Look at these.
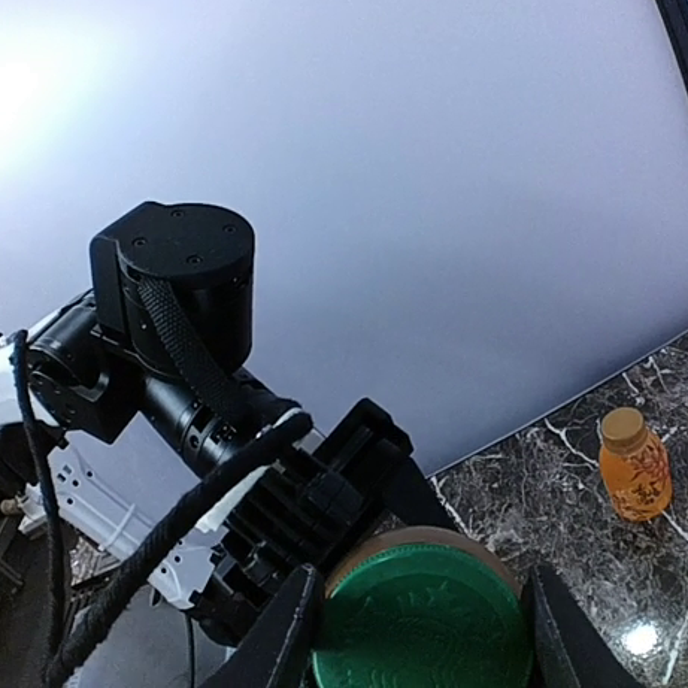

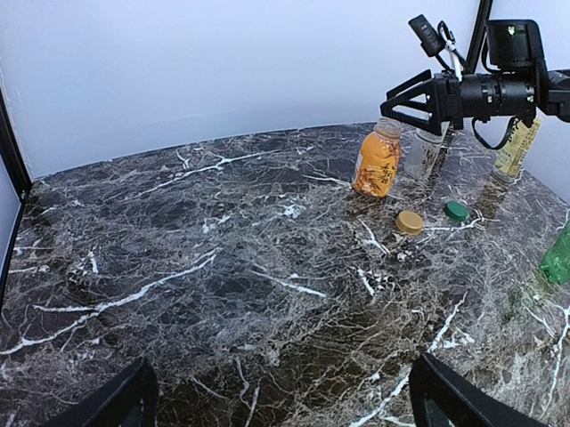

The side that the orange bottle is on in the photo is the right.
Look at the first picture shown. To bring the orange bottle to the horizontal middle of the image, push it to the left.
